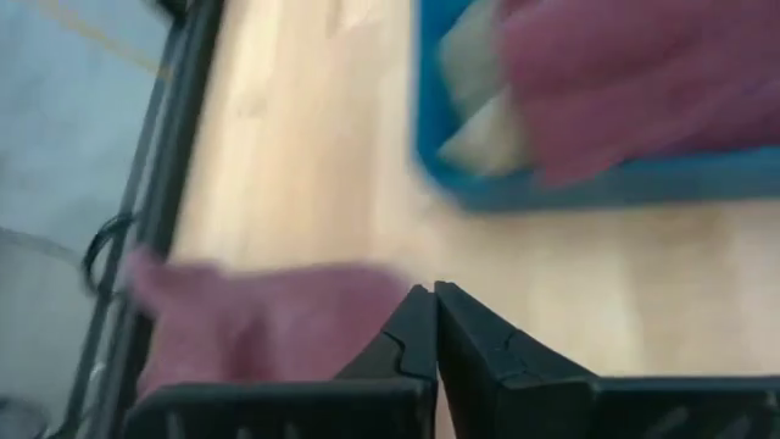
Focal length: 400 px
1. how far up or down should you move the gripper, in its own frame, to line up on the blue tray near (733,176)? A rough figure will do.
up by 2 cm
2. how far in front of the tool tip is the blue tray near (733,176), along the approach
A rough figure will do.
6 cm
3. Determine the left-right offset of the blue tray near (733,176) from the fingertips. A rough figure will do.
right by 13 cm
